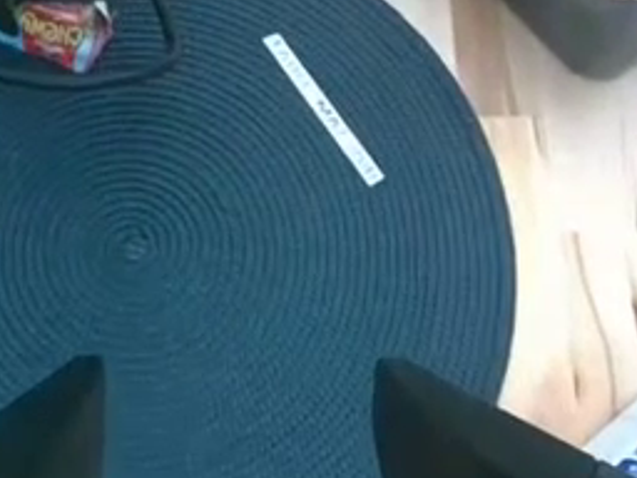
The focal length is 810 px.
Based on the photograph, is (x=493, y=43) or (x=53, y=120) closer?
(x=53, y=120)

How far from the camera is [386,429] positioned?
0.10 m

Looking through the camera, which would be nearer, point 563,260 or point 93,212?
point 93,212

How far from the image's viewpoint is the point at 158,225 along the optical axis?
40.4 cm

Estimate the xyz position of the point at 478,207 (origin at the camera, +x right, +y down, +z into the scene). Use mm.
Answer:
(79, -16, 434)

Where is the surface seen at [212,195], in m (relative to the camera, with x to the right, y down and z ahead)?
(-0.055, -0.022, 0.412)

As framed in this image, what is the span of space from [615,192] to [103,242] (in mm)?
265

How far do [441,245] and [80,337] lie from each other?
0.19 meters

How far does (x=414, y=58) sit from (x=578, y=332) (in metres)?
0.16

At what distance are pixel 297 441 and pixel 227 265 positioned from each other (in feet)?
0.30

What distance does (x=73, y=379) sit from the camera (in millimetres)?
94

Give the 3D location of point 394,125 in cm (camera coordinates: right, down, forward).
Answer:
(3.7, -5.9, 43.9)

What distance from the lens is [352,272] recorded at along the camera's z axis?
41.4cm

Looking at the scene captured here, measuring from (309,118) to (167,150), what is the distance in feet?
0.25

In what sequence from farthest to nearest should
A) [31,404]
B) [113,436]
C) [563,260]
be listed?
1. [563,260]
2. [113,436]
3. [31,404]

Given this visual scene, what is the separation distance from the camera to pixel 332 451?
390 mm

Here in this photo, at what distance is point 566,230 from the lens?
17.40 inches

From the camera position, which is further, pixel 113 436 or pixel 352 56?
pixel 352 56

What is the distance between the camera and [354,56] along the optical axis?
44.5cm

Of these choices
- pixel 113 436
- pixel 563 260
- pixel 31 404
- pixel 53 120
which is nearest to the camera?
pixel 31 404

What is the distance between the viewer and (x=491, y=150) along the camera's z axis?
0.44m

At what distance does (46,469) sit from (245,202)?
34.7 cm

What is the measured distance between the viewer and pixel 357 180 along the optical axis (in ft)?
1.40
